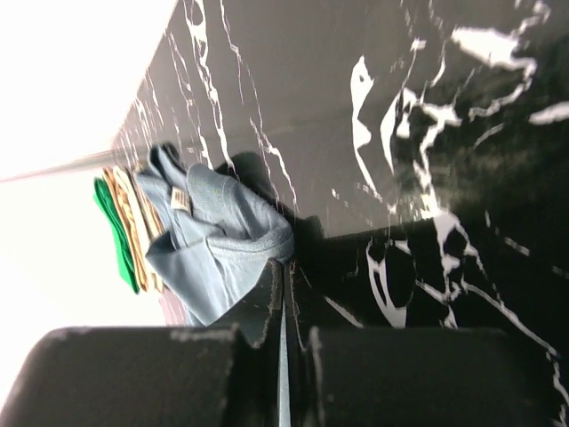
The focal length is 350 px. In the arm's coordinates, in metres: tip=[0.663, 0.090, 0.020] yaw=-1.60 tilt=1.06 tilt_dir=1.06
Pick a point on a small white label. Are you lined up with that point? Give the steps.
Small white label: pixel (180, 199)
Spot straight below the gripper: (292, 259)
Offset right in the picture ≈ -0.140 m
Offset up in the picture ≈ -0.018 m, after correcting for the viewing angle (in raw pixels, the point is above the landing spot)
Picture right, in the arm's axes = (cos(yaw), sin(yaw)) = (cos(-1.60), sin(-1.60)) = (-0.029, -1.000)
Picture up, in the arm's axes = (-sin(yaw), cos(yaw)) = (1.000, -0.029)
Move = offset right × picture right + offset up × picture up = -0.140 × (-0.029, -1.000) + (-0.018) × (1.000, -0.029) = (-0.014, 0.141) m
New position = tip + move = (0.663, 0.090) + (-0.014, 0.141) = (0.649, 0.231) m
Distance to move = √((-0.014)² + 0.141²) = 0.142 m
Lined up (within 0.02 m)? 0.142 ≥ 0.02, so no
